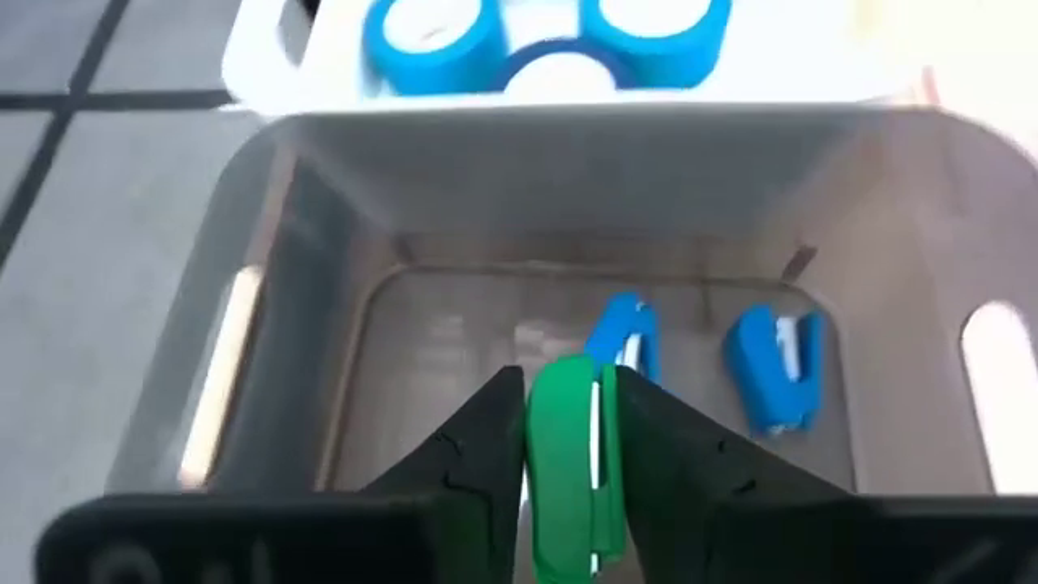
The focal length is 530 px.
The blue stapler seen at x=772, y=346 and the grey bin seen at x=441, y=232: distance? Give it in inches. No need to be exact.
About 5 in.
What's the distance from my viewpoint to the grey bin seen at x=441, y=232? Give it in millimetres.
About 213 mm.
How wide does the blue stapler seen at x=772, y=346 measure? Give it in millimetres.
About 29 mm.
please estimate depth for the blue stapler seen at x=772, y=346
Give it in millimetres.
About 171 mm.
